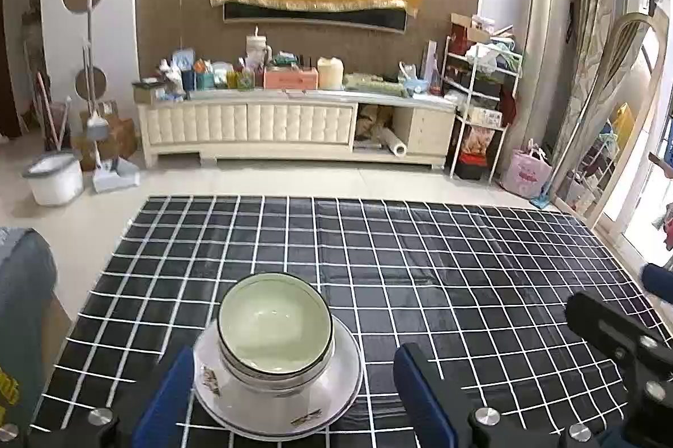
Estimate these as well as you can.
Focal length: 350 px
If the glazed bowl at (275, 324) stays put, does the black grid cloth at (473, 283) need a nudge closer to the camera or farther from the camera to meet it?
Closer
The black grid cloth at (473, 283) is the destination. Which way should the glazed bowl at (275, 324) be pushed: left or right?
Right
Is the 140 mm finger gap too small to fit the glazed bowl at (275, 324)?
Nope
